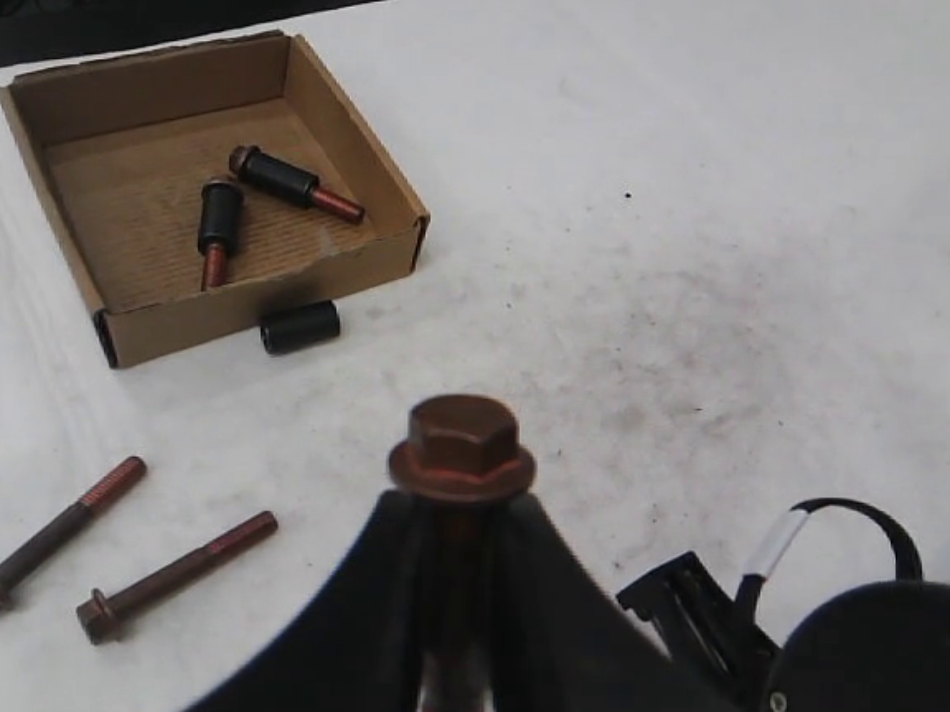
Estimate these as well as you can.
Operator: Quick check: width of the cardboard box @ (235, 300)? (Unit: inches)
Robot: Roughly 6.1 in.
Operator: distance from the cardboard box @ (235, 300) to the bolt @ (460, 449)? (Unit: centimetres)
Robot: It comes to 26.4 cm.
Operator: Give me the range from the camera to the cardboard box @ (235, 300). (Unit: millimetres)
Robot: Somewhere near 352 mm.
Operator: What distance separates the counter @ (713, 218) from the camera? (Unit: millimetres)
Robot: It's 473 mm away.
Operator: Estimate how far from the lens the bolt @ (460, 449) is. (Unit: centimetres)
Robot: Its depth is about 10.7 cm.
